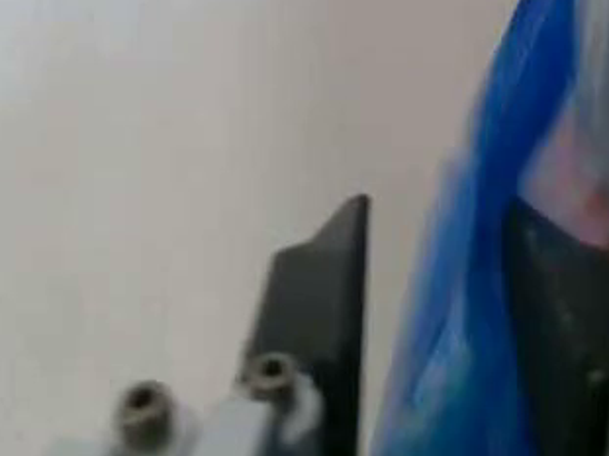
Depth comparison between the surface at 4,308 and the surface at 314,63: which is farther?

The surface at 4,308.

How far away from the viewer does the surface at 38,214 sit? (Unit: m)

About 0.482 m.

dist the surface at 120,91 to the surface at 38,214? (Unit: m)

About 0.097 m.

